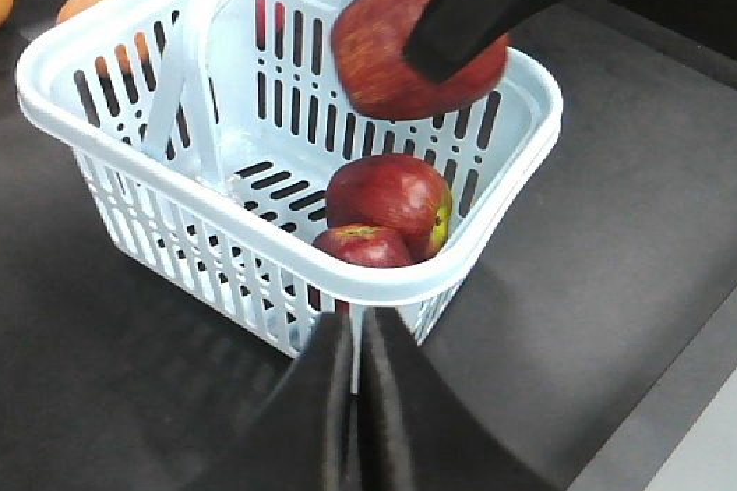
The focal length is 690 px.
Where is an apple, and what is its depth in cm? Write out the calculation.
Position in the image: (395, 191)
Endpoints: (333, 175), (448, 222)
Size in pixels = √((448 − 333)² + (222 − 175)²) = 124 px
Real size ≈ 8.2 cm
Depth = focal length × real size ÷ size in pixels = 690 × 8.2 ÷ 124 = 45.6 cm
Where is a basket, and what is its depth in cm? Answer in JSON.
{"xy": [210, 144], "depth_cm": 30.2}
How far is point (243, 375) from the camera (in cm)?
41.8
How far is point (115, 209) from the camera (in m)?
0.418
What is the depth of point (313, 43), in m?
0.482
